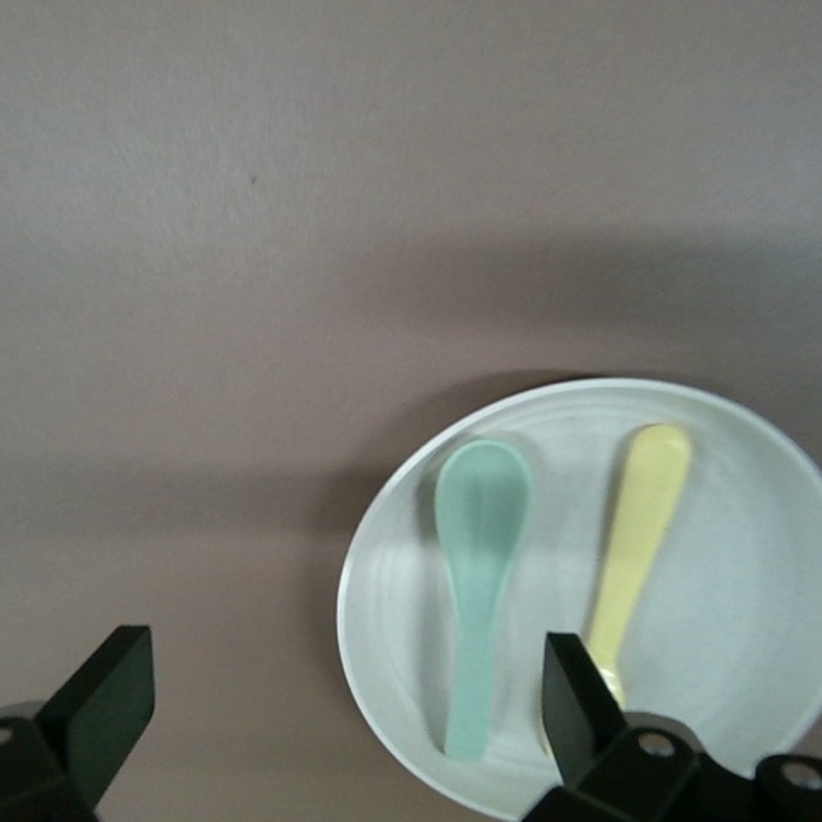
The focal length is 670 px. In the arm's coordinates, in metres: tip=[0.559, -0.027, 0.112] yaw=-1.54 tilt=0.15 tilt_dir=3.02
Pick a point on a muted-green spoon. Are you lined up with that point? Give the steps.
Muted-green spoon: pixel (485, 487)
Where the gripper would land: (368, 527)
Error right in the picture ~ 0.045 m
Error up in the picture ~ 0.012 m
Picture right, in the arm's axes = (cos(yaw), sin(yaw)) = (cos(-1.54), sin(-1.54)) = (0.031, -1.000)
Picture up, in the arm's axes = (-sin(yaw), cos(yaw)) = (1.000, 0.031)
Move = error right * picture right + error up * picture up = 0.045 * (0.031, -1.000) + 0.012 * (1.000, 0.031) = (0.013, -0.045) m
Target = tip + move = (0.559, -0.027) + (0.013, -0.045) = (0.572, -0.072) m
Length of the move = sqrt(0.013**2 + (-0.045)**2) = 0.047 m
Lined up (within 0.02 m)? 0.047 >= 0.02, so no
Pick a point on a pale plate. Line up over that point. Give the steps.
Pale plate: pixel (737, 646)
Where the gripper would land: (368, 527)
Error right in the picture ~ 0.156 m
Error up in the picture ~ -0.066 m
Picture right, in the arm's axes = (cos(yaw), sin(yaw)) = (cos(-1.54), sin(-1.54)) = (0.031, -1.000)
Picture up, in the arm's axes = (-sin(yaw), cos(yaw)) = (1.000, 0.031)
Move = error right * picture right + error up * picture up = 0.156 * (0.031, -1.000) + (-0.066) * (1.000, 0.031) = (-0.061, -0.158) m
Target = tip + move = (0.559, -0.027) + (-0.061, -0.158) = (0.498, -0.185) m
Length of the move = sqrt((-0.061)**2 + (-0.158)**2) = 0.169 m
Lined up already (within 0.02 m)? 0.169 >= 0.02, so no
